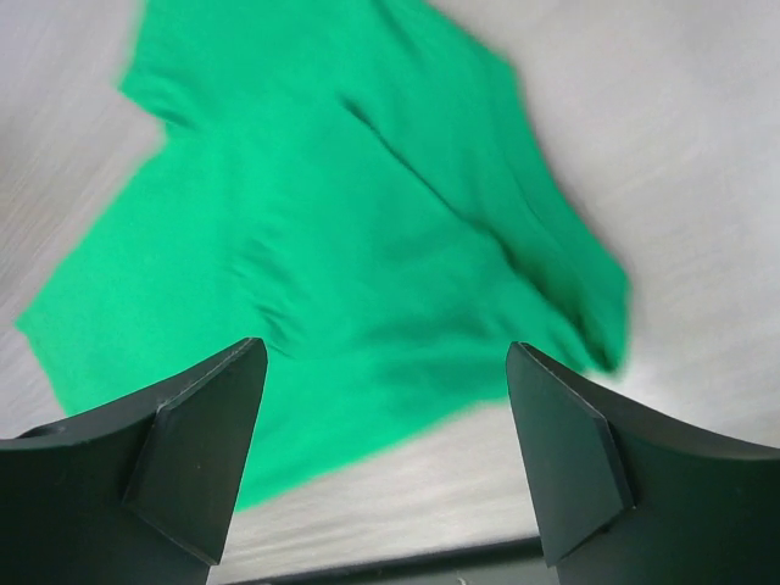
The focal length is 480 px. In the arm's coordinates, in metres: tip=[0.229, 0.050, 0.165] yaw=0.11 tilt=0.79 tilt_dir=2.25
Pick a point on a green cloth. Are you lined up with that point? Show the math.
Green cloth: pixel (347, 201)
Spot straight below the gripper: (515, 269)
Error right in the image ~ -0.115 m
Error up in the image ~ 0.036 m
Image right, in the arm's axes = (cos(yaw), sin(yaw)) = (cos(0.11), sin(0.11)) = (0.994, 0.110)
Image up, in the arm's axes = (-sin(yaw), cos(yaw)) = (-0.110, 0.994)
Move = error right * image right + error up * image up = -0.115 * (0.994, 0.110) + 0.036 * (-0.110, 0.994) = (-0.118, 0.023) m
Goal = tip + move = (0.229, 0.050) + (-0.118, 0.023) = (0.111, 0.073) m
Distance to move = sqrt((-0.118)**2 + 0.023**2) = 0.120 m
Lined up (within 0.02 m)? 0.120 >= 0.02, so no
